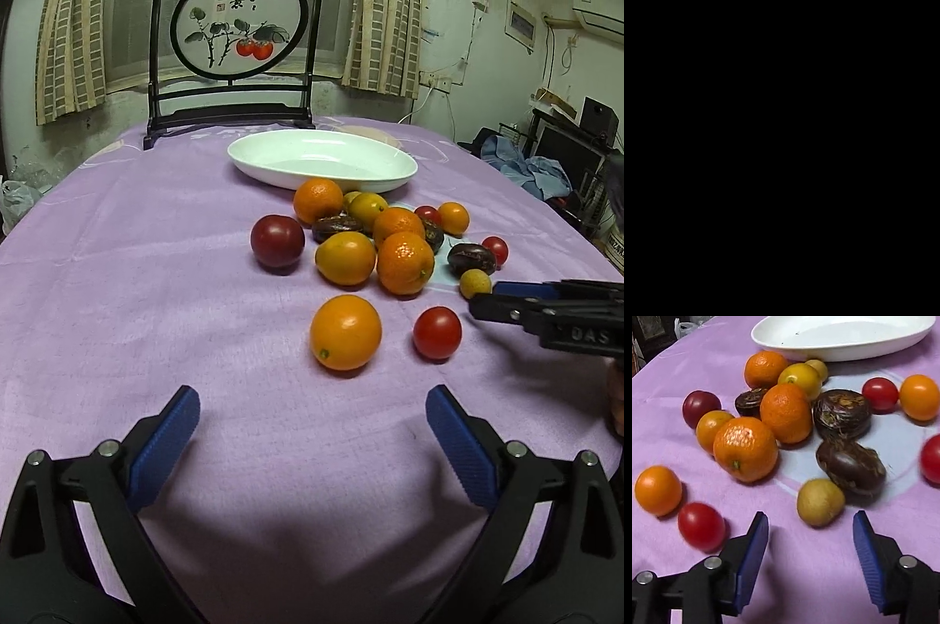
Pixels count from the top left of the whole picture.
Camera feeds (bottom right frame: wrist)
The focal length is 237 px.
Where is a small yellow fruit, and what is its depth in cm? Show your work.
Position in the image: (821, 501)
Edge pixels: (802, 521), (834, 483)
Size in pixels = √((834 - 802)² + (521 - 483)²) = 50 px
True size ≈ 2.6 cm
Distance = focal length · true size / size in pixels = 237 · 2.6 / 50 = 12.3 cm
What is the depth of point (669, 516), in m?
0.154
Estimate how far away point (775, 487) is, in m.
0.154
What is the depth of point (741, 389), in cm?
24.9
